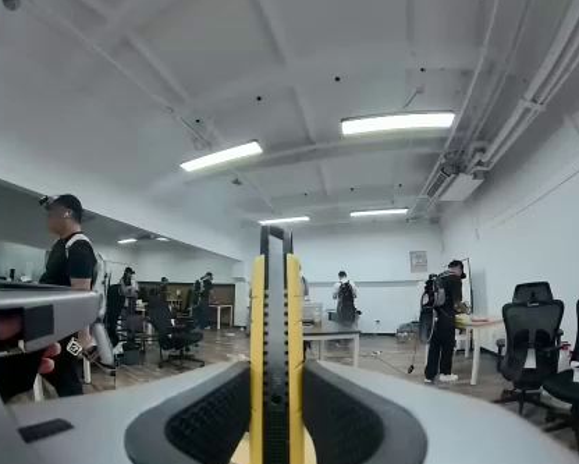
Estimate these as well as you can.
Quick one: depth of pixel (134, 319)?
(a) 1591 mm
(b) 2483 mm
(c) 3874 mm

b

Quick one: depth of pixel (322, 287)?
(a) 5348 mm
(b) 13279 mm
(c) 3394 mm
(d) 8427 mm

a

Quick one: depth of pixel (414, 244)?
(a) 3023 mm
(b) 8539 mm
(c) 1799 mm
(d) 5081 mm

d

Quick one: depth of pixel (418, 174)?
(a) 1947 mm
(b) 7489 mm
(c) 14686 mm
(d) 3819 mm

d

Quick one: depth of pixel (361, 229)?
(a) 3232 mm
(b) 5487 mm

b

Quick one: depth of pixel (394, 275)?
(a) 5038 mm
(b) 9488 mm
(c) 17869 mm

a

